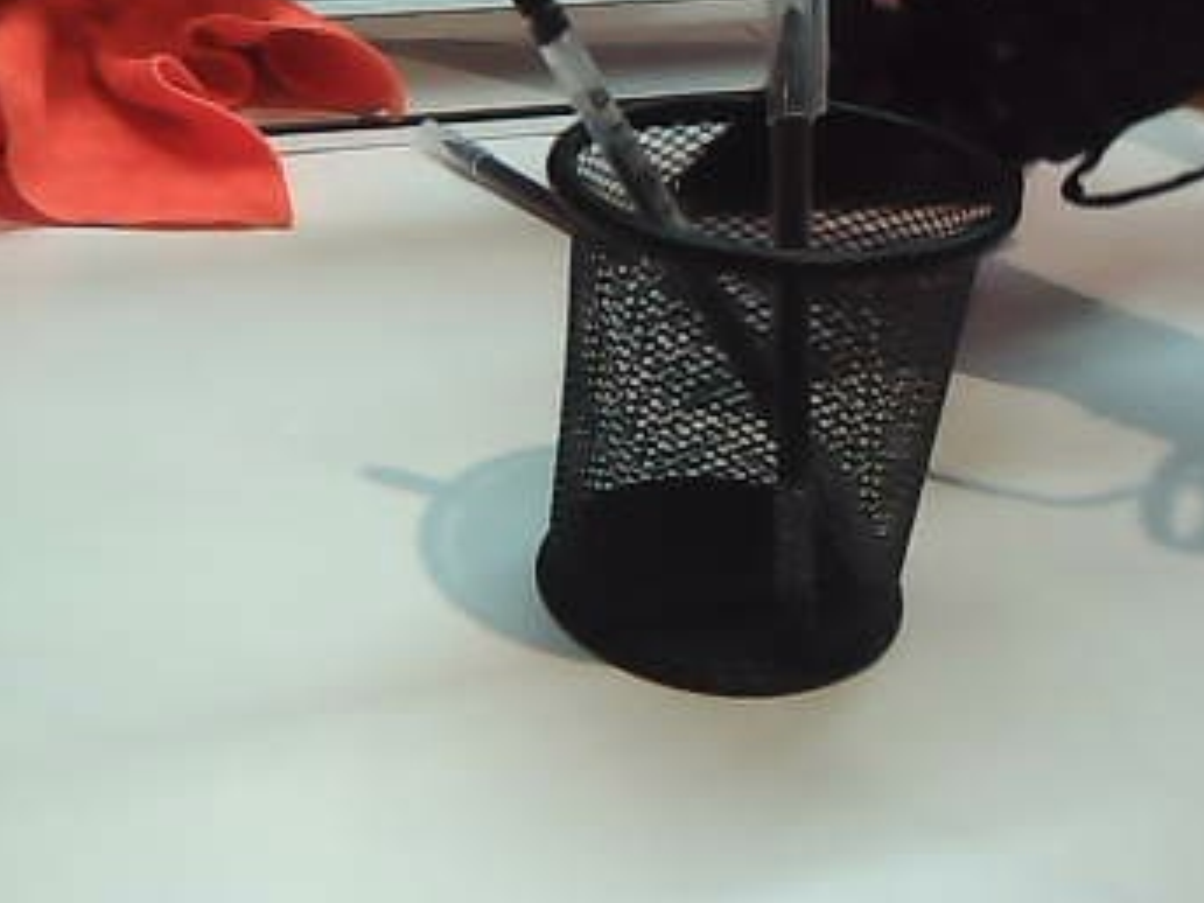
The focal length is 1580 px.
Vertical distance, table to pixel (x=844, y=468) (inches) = 2.0
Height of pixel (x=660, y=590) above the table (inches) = 0.7
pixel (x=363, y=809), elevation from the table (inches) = 0.0
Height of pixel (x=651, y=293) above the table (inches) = 3.3
